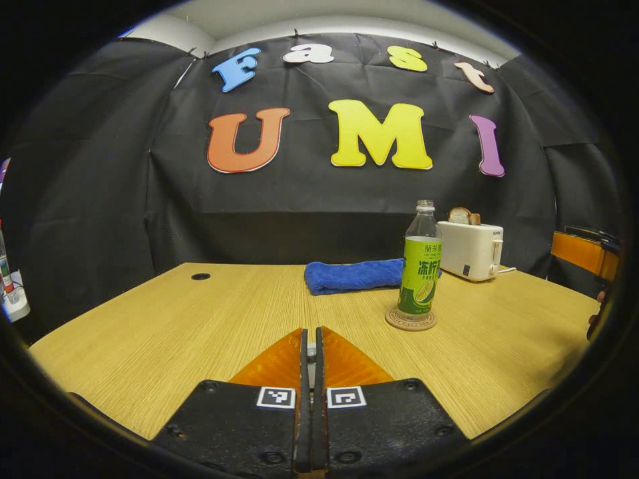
Which would the camera see as farther away: the white toaster located at (472,249) or the spot at pixel (344,391)?
The white toaster located at (472,249)

Looking at this photo, what's the depth of the round coaster located at (411,319)? Round it. Write numbers in words.
Twenty-eight centimetres

Which of the wooden table located at (184,319) or the spot at pixel (435,143) is the shorter distance from the camera?
The wooden table located at (184,319)

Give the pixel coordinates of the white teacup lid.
White teacup lid not visible

